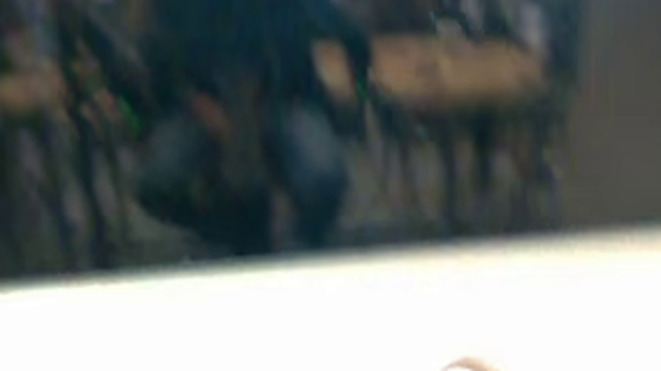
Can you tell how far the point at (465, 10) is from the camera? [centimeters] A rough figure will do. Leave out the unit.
148
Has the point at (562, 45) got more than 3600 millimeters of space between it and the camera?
No.
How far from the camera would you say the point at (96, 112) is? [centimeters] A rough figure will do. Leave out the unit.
142
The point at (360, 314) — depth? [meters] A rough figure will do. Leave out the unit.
0.54
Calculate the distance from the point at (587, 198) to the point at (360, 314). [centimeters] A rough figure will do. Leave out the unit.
111
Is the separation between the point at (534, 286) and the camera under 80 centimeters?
Yes.
